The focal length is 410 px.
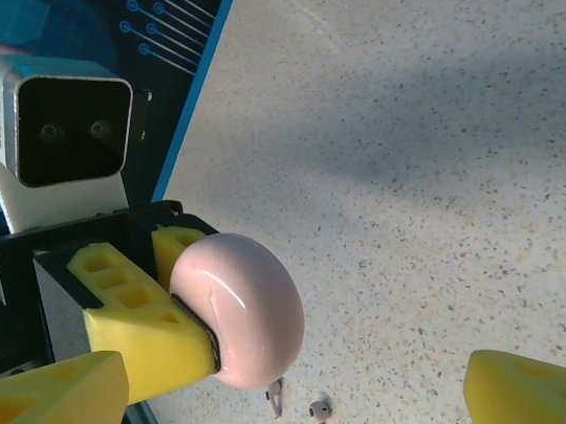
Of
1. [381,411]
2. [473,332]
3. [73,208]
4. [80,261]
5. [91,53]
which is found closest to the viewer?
[80,261]

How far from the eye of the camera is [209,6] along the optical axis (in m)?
0.747

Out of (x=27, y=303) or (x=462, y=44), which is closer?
(x=27, y=303)

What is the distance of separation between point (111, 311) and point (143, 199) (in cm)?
66.8

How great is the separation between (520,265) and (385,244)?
0.326ft

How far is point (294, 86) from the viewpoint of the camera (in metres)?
0.475

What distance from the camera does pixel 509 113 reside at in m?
0.266

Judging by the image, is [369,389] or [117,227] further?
[369,389]

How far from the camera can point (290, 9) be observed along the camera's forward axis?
1.746 feet

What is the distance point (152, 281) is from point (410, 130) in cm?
25.3

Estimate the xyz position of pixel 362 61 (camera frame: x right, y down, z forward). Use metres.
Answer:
(0.076, -0.145, 0.395)

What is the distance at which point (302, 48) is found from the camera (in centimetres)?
48.3

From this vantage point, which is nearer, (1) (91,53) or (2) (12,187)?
(2) (12,187)

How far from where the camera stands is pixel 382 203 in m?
0.329

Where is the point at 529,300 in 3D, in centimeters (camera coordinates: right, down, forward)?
(13.9, 5.0, 22.7)

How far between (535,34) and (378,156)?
135 millimetres

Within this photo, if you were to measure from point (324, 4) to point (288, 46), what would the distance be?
6.4 cm

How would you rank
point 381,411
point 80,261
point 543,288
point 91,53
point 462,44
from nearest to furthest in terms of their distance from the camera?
point 80,261 < point 543,288 < point 381,411 < point 462,44 < point 91,53

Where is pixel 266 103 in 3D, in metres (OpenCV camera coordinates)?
(-0.020, -0.136, 0.514)

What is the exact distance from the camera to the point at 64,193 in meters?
0.174

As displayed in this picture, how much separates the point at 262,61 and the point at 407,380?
437 millimetres

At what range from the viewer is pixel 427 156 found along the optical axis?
30.7 cm

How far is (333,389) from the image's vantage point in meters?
0.314
